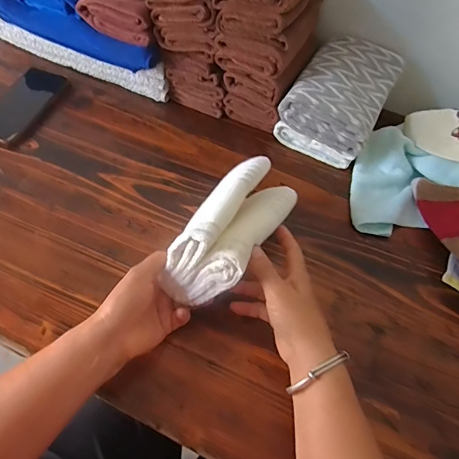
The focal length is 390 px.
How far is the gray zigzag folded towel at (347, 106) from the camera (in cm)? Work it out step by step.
Edges: (368, 40), (316, 141)
True size ~ 16.9 cm
Size in the image = sqrt((368 - 316)**2 + (141 - 40)**2) = 114 px
Distance from the camera = focal length * true size / size in the image = 390 * 16.9 / 114 = 57.8 cm
